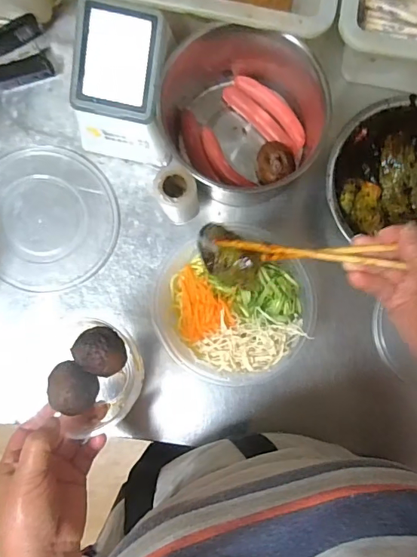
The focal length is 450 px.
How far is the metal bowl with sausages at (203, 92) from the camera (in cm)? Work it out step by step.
Edge pixels: (243, 25), (243, 206)
Real span ~ 20.0 cm
Span in the image = 206 - 25 = 181 px
Distance from the camera = focal length * real span / span in the image = 450 * 20.0 / 181 = 49.7 cm
